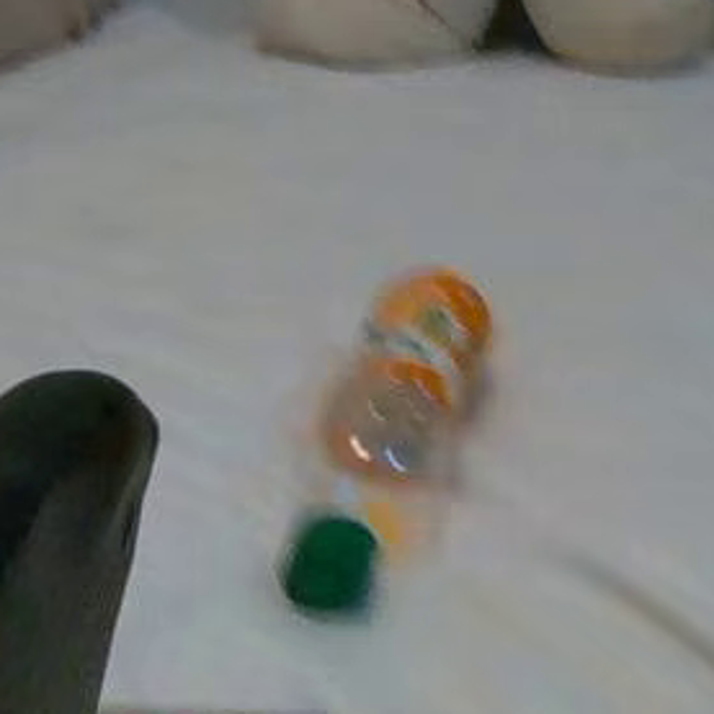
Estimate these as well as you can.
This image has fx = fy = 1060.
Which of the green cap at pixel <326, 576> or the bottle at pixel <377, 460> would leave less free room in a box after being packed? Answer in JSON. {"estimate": "the bottle"}
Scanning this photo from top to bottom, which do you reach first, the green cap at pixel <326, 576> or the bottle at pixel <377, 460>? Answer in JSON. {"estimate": "the bottle"}
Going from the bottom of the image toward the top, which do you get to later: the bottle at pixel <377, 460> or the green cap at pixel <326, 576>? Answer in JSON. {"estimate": "the bottle"}
